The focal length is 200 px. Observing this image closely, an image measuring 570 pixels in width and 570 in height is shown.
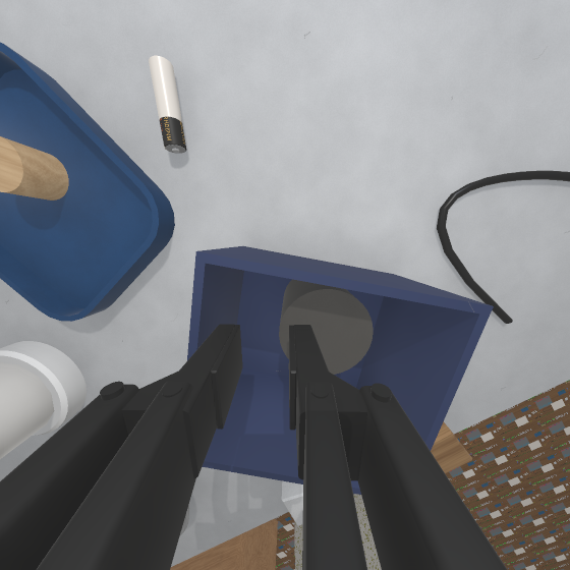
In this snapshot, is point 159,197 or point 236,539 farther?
point 236,539

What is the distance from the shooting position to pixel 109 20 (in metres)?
0.134

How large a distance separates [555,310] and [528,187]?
0.347 ft

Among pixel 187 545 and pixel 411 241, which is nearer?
pixel 411 241

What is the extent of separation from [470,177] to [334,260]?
4.50 inches

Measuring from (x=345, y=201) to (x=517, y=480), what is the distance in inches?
73.02

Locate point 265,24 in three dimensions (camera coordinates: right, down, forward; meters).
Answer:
(-0.013, -0.171, 0.132)

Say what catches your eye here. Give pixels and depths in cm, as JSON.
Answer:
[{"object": "bin", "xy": [395, 357], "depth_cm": 13.5}, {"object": "cylinder", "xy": [329, 322], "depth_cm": 10.4}, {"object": "battery", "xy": [167, 104], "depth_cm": 13.1}, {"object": "tray", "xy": [92, 210], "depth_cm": 15.8}]

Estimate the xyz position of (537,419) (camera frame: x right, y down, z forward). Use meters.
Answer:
(1.233, 0.657, 0.973)

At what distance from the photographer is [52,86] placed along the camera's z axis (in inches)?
5.14

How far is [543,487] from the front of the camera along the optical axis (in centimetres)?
106.1

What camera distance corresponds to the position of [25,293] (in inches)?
6.17

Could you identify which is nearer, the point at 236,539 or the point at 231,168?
the point at 231,168

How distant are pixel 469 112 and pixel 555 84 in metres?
0.055

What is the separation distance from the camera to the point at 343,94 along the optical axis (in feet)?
0.454

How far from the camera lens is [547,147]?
14.2 cm

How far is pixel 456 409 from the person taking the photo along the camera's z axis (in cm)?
19.0

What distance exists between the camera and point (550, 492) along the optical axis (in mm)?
1067
